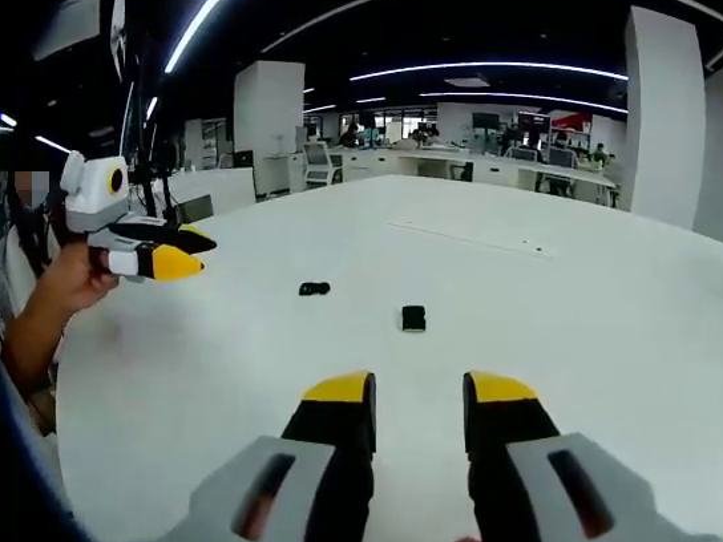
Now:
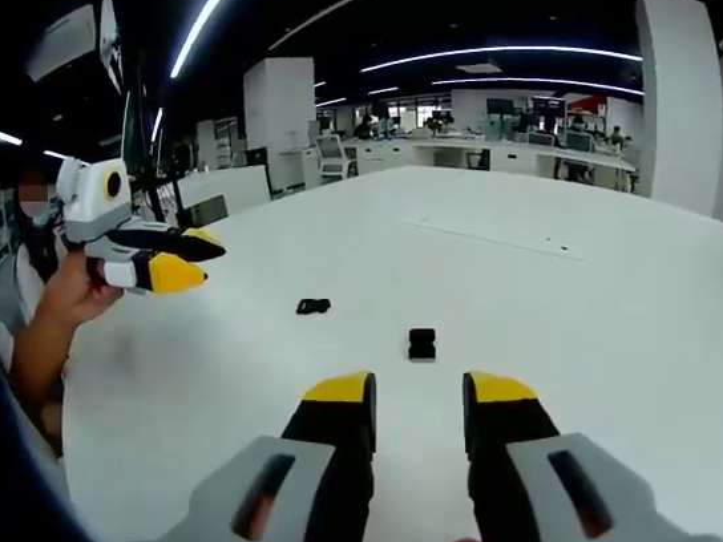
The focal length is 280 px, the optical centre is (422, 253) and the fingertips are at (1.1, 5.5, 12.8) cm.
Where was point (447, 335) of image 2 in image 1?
[435, 313]
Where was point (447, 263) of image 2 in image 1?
[433, 258]
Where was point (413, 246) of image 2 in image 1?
[402, 244]
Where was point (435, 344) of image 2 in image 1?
[425, 318]
